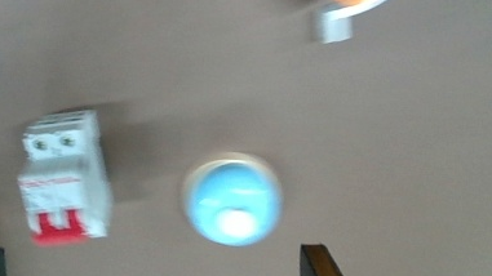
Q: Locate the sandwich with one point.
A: This image doesn't seem to have a sandwich in it.
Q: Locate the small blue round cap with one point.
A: (231, 199)
